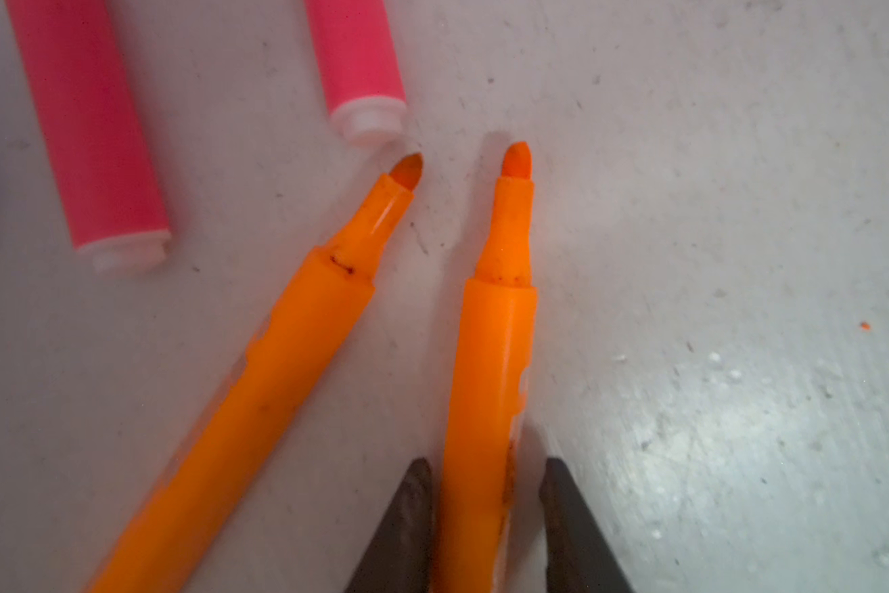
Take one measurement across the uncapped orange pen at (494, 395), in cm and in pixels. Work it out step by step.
Physical span ~ 1.4 cm
Opposite edges: (451, 390), (526, 399)
Apparent span = sqrt((526 - 451)**2 + (399 - 390)**2) = 76 px
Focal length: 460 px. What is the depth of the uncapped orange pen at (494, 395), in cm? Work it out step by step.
Depth = focal length * physical span / apparent span = 460 * 1.4 / 76 = 8.5 cm
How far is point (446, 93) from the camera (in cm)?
9.7
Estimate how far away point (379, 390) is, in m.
0.097
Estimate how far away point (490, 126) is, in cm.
9.7
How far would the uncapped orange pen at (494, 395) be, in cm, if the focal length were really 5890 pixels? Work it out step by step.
Depth = focal length * physical span / apparent span = 5890 * 1.4 / 76 = 108.5 cm
